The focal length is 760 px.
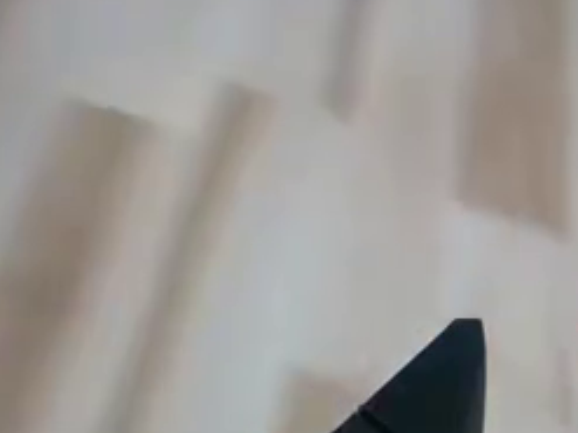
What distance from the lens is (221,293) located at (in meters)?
0.236

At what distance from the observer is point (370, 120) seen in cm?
28.4

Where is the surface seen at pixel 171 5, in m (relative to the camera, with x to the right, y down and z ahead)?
(-0.041, -0.078, 0.297)

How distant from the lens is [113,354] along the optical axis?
22.1 cm

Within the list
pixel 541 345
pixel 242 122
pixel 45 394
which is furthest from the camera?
pixel 242 122

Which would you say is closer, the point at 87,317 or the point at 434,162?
the point at 87,317

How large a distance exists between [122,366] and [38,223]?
0.166 feet

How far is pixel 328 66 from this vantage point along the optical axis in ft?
0.969

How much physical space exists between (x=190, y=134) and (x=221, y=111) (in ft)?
0.049

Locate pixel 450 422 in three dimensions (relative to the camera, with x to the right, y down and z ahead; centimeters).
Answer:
(1.5, 2.0, 7.2)

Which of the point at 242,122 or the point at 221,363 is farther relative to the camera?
the point at 242,122

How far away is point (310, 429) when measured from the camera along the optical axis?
21.7cm

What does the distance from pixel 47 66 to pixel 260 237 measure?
3.58 inches

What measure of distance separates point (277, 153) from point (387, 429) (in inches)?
7.94

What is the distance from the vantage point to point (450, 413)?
7.4cm

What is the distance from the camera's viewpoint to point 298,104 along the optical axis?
28.2 cm

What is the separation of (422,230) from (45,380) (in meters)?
0.122

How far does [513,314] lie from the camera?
0.247m

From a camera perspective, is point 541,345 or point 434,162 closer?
point 541,345

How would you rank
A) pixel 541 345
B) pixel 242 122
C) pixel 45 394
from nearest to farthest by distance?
pixel 45 394 < pixel 541 345 < pixel 242 122

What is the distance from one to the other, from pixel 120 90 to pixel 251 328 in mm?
96

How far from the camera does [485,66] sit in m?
0.312

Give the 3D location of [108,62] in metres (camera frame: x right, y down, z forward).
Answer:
(-0.059, -0.052, 0.278)
